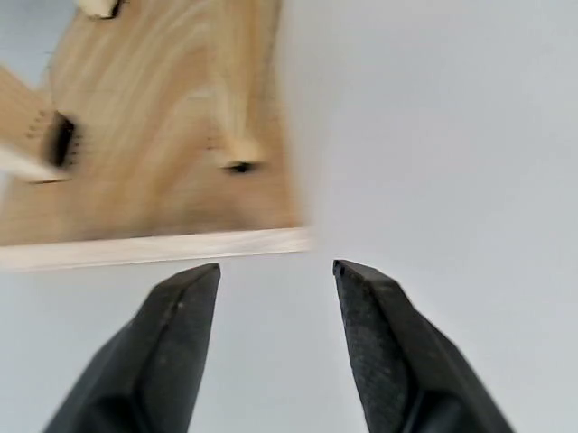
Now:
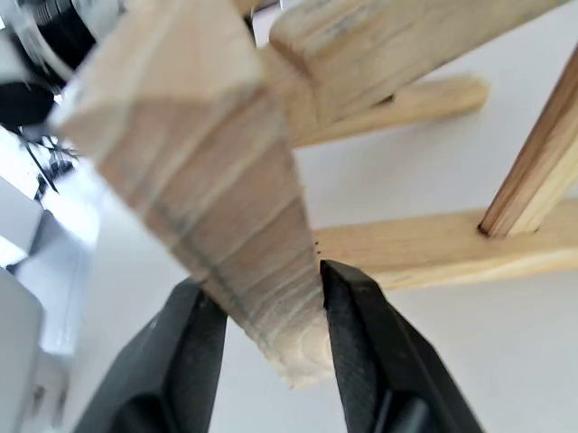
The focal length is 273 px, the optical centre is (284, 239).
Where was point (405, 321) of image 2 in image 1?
on the gripper
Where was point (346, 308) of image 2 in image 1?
on the gripper
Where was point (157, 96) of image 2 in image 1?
moved
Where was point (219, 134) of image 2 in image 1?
moved
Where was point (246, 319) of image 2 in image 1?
moved
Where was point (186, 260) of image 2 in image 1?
moved
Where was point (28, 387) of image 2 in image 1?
out of view
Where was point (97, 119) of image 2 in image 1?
moved
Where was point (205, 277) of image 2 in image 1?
moved
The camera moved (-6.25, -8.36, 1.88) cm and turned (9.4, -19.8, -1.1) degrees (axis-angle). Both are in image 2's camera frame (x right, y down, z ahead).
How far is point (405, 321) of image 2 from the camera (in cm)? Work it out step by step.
Match in image 1: it moves with the camera, so can't triangulate
Depth by eye ≈ 6.6 cm
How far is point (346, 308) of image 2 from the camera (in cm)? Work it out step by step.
Match in image 1: it moves with the camera, so can't triangulate
Depth by eye ≈ 7.3 cm
